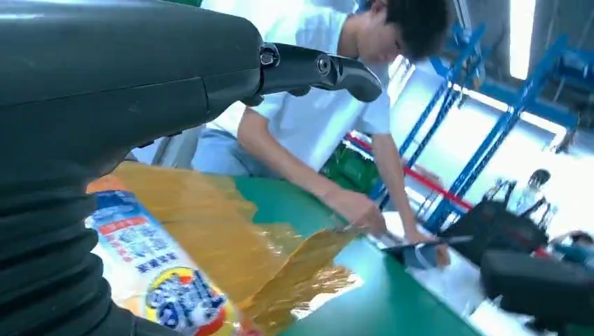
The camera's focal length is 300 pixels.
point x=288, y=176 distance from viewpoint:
75.9 centimetres
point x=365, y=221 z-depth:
72.1 centimetres
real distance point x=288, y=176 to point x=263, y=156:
8.3 centimetres
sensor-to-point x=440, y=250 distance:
86.5 centimetres
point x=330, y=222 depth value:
65.8 centimetres
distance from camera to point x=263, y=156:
76.8 centimetres
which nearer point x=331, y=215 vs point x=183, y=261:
point x=183, y=261
